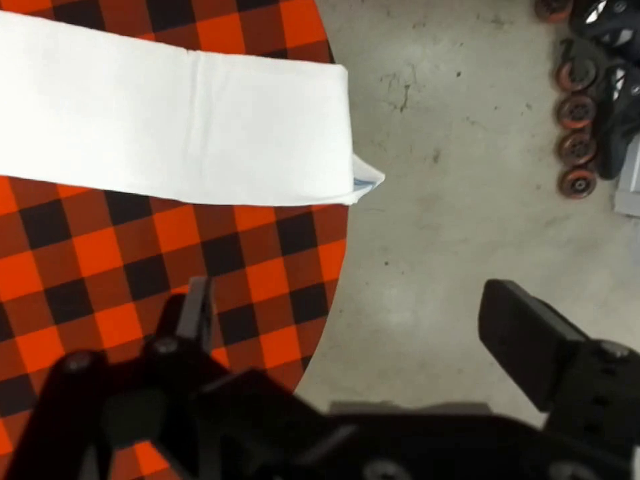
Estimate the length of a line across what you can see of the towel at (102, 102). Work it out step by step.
True size ≈ 13.7 cm
Edge pixels: (91, 187), (112, 34)
Size in pixels = √((112 - 91)² + (187 - 34)²) = 154 px
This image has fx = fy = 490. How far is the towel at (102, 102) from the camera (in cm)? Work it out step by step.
Distance = focal length · true size / size in pixels = 490 · 13.7 / 154 = 43.6 cm
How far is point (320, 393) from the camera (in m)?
1.41
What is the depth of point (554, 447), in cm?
7.7
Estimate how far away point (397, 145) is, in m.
1.27
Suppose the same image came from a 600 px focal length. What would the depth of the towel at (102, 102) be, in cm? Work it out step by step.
Distance = focal length · true size / size in pixels = 600 · 13.7 / 154 = 53.4 cm
